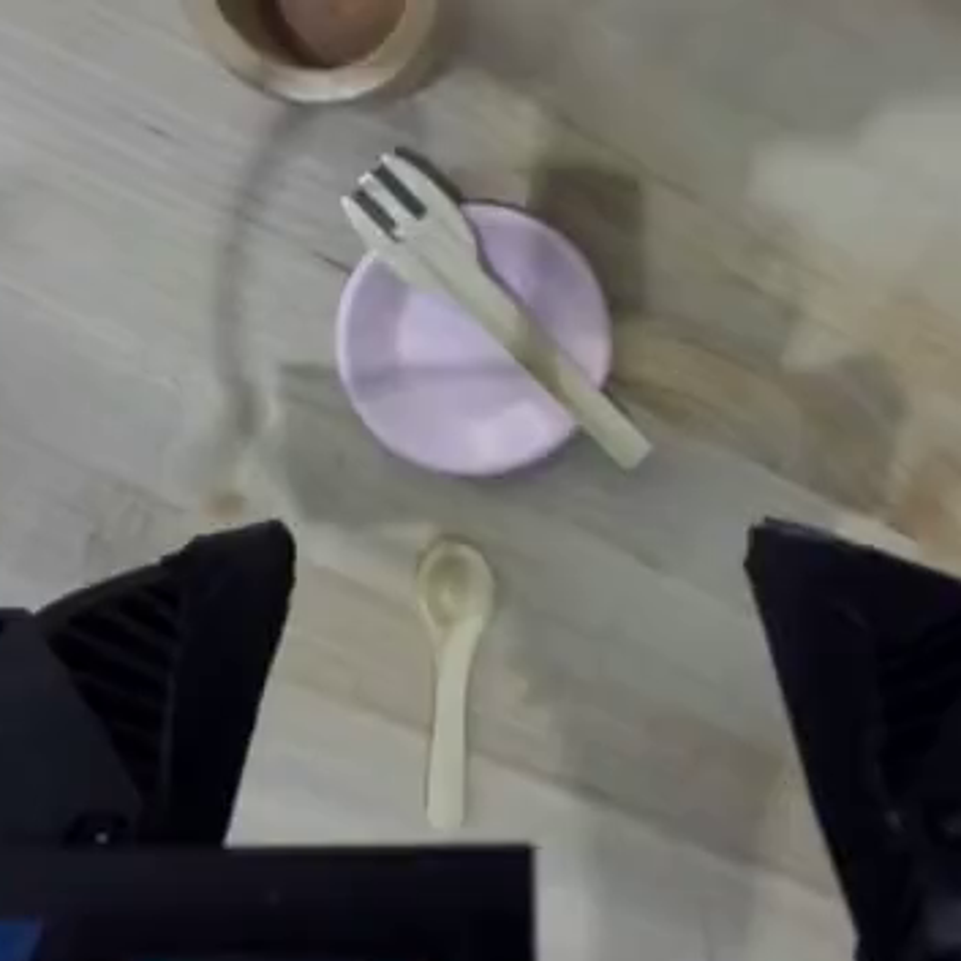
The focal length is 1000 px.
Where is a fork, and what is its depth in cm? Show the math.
Location: (404, 213)
Edges: (364, 174), (645, 455)
Size in the image = √((645 − 364)² + (455 − 174)²) = 397 px
Real size ≈ 11.4 cm
Distance = focal length × real size ÷ size in the image = 1000 × 11.4 ÷ 397 = 28.7 cm
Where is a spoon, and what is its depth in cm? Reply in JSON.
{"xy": [458, 586], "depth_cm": 32.8}
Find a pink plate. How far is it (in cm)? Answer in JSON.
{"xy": [445, 396], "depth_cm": 30.0}
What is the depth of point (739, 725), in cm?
35.0
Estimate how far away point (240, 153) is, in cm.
28.0
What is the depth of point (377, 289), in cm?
28.6
